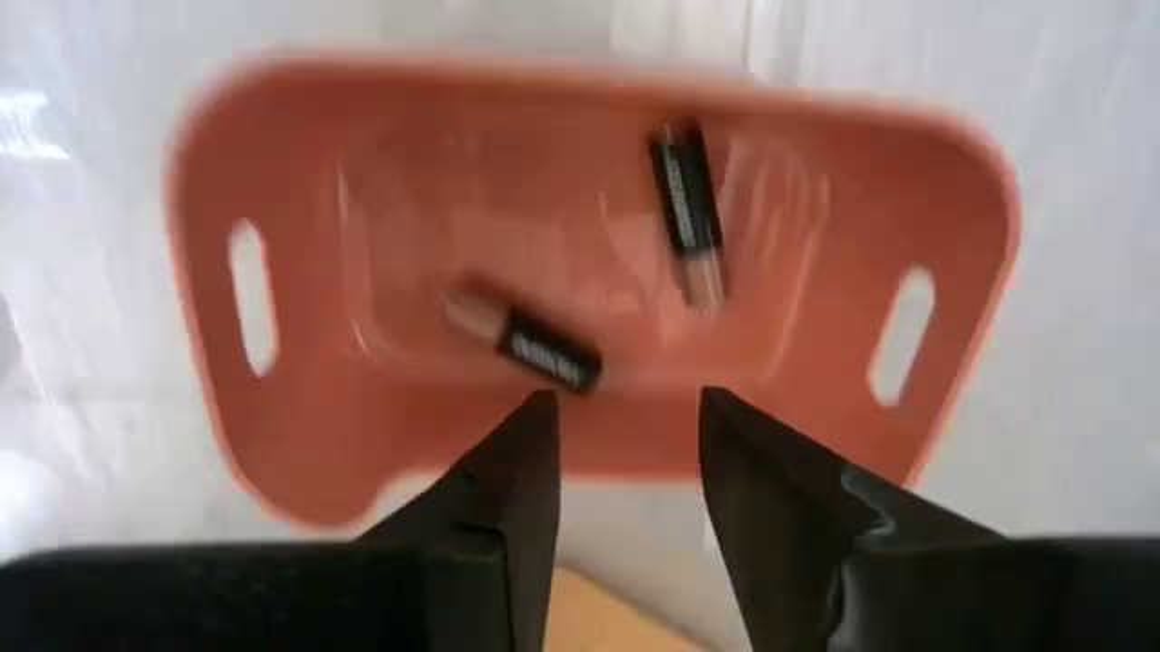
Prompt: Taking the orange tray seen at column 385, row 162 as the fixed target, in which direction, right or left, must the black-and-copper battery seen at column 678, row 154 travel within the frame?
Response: left

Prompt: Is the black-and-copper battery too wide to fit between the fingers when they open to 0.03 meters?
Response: No.

